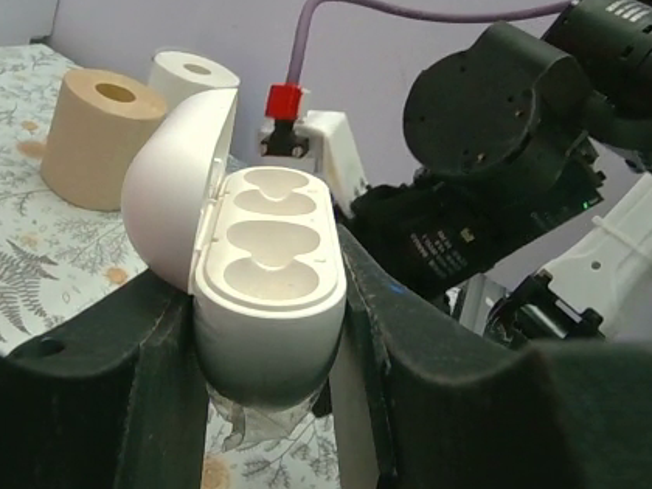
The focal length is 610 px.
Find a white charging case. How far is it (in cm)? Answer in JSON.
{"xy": [246, 241], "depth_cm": 10.8}
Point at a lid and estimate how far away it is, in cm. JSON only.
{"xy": [173, 179], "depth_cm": 9.9}
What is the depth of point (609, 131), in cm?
28.0
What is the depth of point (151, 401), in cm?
6.5
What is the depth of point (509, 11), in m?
0.71
